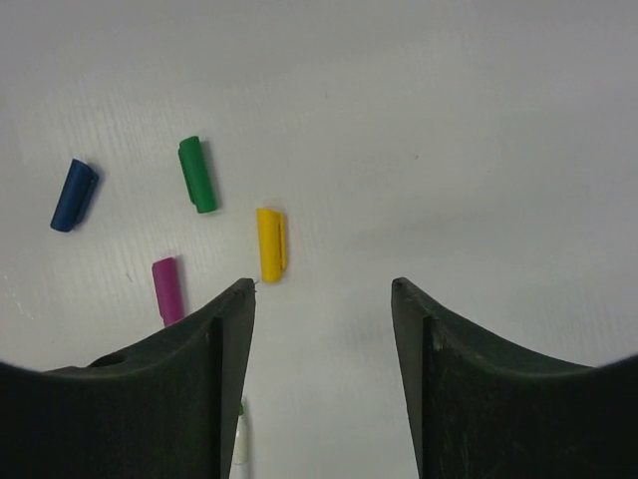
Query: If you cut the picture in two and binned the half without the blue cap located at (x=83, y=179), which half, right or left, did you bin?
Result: right
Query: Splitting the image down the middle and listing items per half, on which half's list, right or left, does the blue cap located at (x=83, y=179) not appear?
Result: right
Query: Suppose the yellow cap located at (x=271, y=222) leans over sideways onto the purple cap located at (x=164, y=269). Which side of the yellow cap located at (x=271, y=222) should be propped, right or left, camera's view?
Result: left
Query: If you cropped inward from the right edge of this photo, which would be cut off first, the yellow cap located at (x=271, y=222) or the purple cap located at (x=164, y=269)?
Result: the yellow cap
